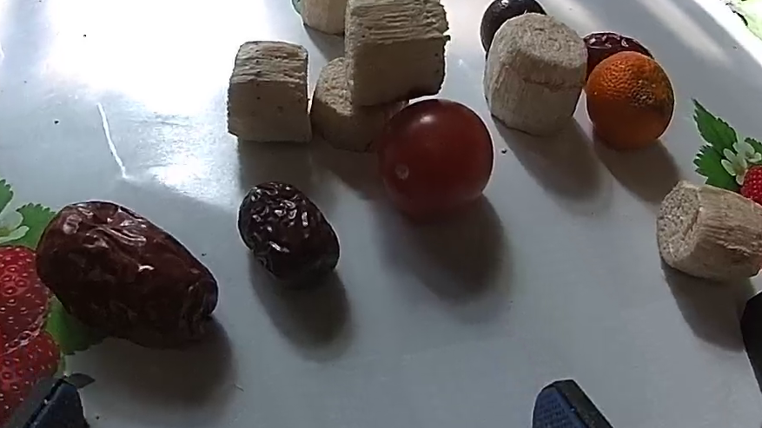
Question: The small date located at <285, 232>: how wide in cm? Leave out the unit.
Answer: 1.8

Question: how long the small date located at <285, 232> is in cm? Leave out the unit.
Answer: 2.7

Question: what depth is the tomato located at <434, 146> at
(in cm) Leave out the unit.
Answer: 12.2

